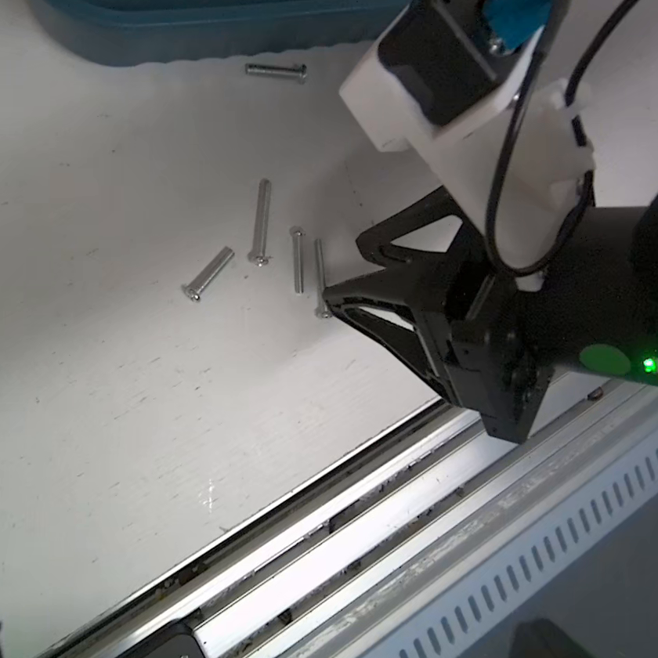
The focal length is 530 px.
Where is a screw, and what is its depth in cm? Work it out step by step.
Position in the image: (198, 284)
Opposite edges: (187, 296), (232, 253)
Apparent span = sqrt((232 - 187)**2 + (296 - 253)**2) = 62 px
Actual span ~ 3.3 cm
Distance from the camera = focal length * actual span / apparent span = 530 * 3.3 / 62 = 28.2 cm
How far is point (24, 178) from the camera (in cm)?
25.6
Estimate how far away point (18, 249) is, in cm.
25.6
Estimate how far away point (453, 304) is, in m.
0.19
